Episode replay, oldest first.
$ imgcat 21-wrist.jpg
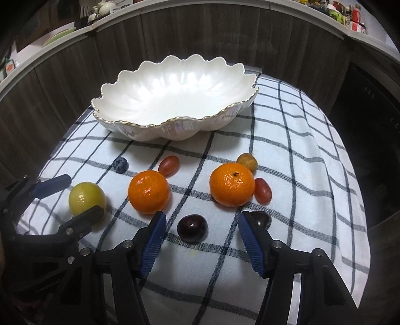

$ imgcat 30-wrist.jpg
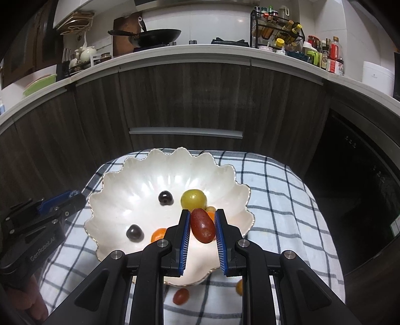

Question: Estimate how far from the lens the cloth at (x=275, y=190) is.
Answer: 13.2 in

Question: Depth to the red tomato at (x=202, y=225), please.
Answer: 4.2 in

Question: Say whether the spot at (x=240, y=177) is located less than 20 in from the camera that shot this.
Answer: Yes

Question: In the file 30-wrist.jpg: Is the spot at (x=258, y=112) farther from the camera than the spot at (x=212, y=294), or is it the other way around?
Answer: The spot at (x=258, y=112)

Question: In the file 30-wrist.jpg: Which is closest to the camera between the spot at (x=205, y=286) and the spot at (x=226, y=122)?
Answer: The spot at (x=205, y=286)

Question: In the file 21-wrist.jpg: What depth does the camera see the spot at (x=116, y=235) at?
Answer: 5.5 in

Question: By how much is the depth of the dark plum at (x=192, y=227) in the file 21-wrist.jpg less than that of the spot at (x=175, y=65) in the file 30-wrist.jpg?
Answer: 15.5 in

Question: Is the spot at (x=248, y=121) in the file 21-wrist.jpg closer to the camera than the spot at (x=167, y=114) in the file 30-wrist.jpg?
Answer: Yes

